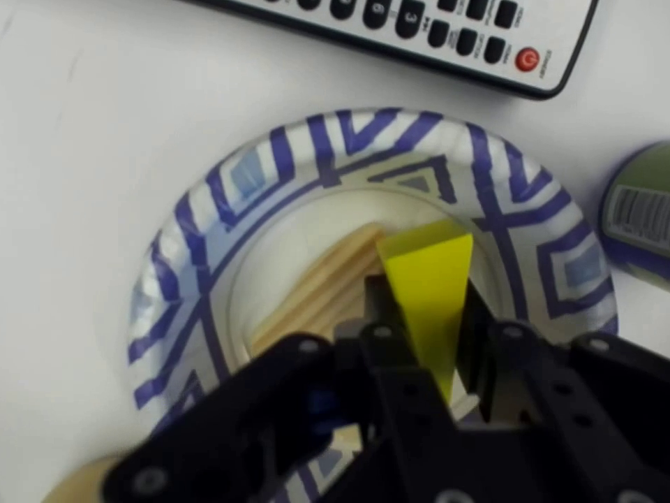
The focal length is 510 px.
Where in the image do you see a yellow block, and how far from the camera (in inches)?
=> <430, 273>, 5.7 in
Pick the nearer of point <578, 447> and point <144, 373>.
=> point <578, 447>
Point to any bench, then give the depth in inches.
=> Not in view.
